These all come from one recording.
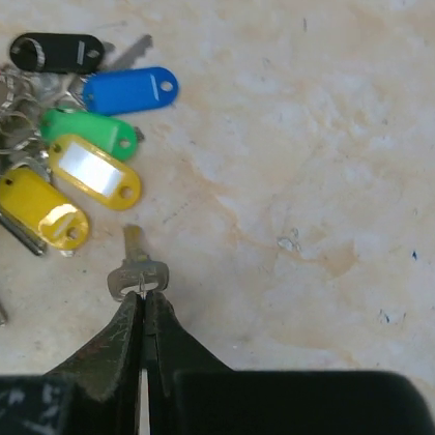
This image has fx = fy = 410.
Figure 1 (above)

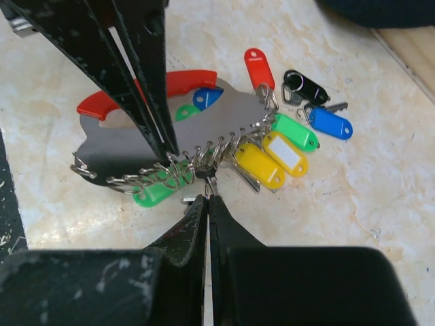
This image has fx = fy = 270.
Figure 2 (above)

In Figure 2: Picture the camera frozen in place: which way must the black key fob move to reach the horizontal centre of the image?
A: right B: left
B
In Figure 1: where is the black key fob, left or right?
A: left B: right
A
